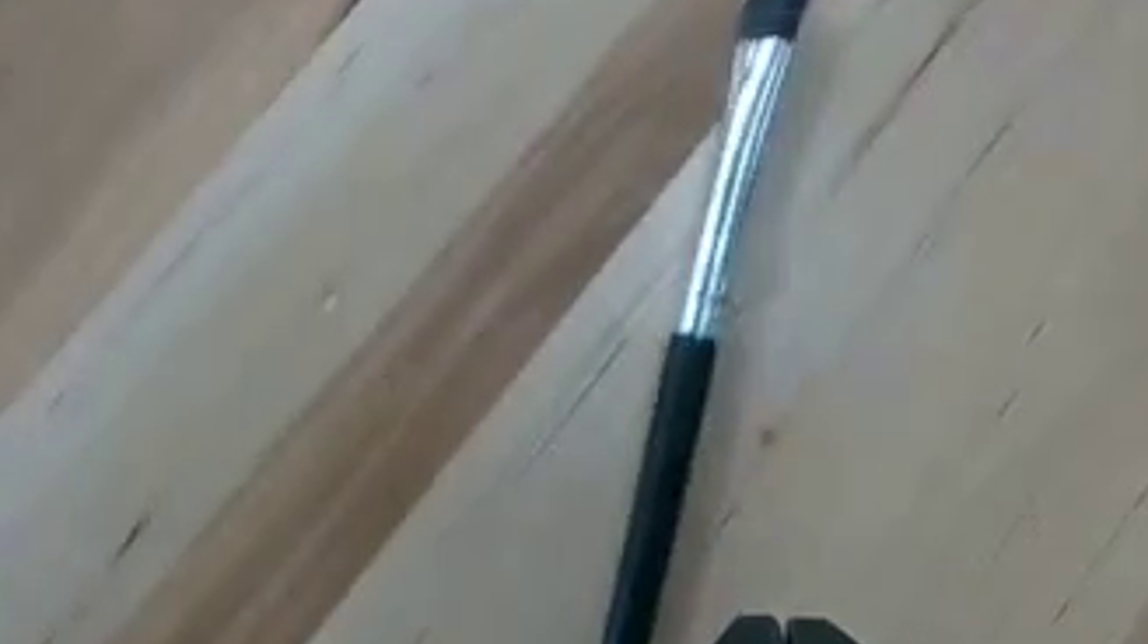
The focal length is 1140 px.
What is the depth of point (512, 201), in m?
0.14
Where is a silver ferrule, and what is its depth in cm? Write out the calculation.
Pixel: (761, 57)
Edge pixels: (693, 333), (766, 41)
Span in pixels = √((766 − 693)² + (333 − 41)²) = 301 px
True span ≈ 4.0 cm
Distance from the camera = focal length × true span / span in pixels = 1140 × 4.0 / 301 = 15.1 cm
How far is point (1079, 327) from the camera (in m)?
0.16
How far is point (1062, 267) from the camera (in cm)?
15.7
